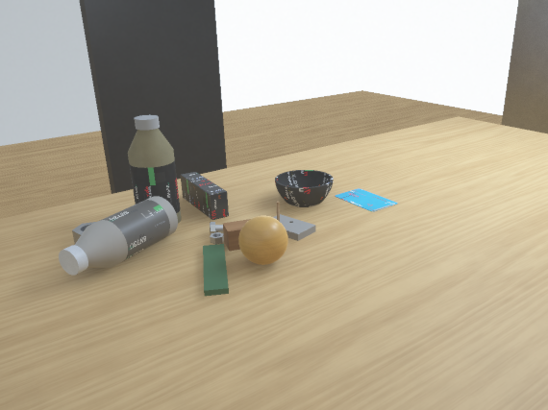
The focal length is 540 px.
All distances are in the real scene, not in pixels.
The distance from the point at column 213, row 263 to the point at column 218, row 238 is 0.067 m.
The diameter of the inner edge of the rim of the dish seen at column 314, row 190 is 0.080 m.
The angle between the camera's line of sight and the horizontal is 21 deg.
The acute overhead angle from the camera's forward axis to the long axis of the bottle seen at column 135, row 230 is 31 deg.
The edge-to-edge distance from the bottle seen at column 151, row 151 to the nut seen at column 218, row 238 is 0.076 m.
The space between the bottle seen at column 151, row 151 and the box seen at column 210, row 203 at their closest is 0.031 m.
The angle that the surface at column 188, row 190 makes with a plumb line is 0 deg.
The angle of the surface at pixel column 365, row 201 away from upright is 90 deg.
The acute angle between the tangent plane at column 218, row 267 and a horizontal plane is 0 deg.
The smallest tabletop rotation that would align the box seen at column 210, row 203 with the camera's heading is 30 deg.
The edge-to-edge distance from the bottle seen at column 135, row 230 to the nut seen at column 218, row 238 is 0.045 m.
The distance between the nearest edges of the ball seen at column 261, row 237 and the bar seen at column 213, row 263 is 0.022 m.
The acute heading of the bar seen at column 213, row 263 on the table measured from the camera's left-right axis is 83 deg.
